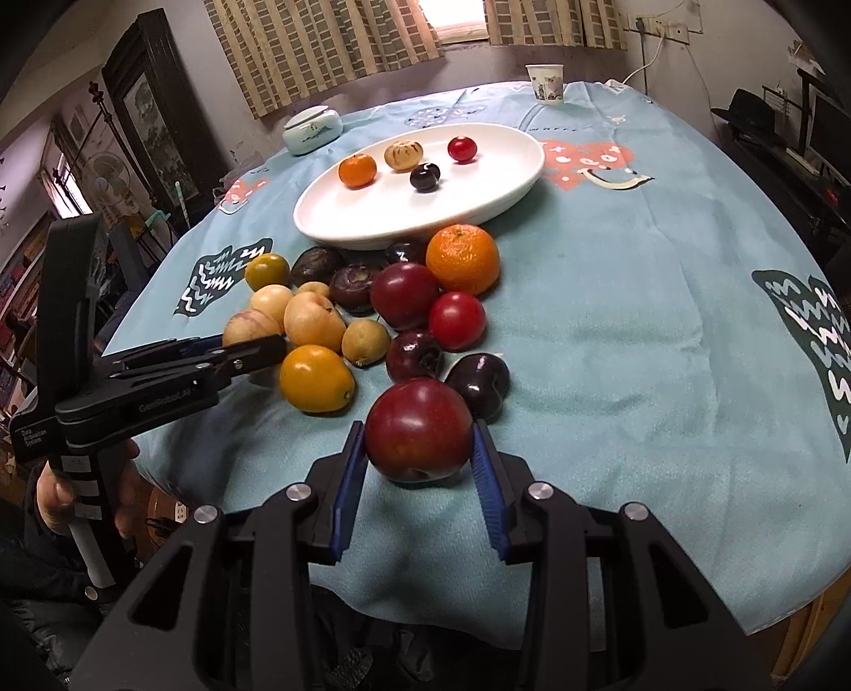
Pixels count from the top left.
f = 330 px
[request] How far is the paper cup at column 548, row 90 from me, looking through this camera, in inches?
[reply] 16.7 inches
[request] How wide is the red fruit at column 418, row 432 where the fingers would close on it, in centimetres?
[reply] 3.8 centimetres
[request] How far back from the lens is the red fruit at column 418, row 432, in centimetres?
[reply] 10.5 centimetres
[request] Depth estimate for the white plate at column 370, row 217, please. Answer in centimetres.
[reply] 29.7 centimetres
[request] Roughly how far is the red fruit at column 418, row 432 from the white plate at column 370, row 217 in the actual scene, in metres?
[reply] 0.251 metres
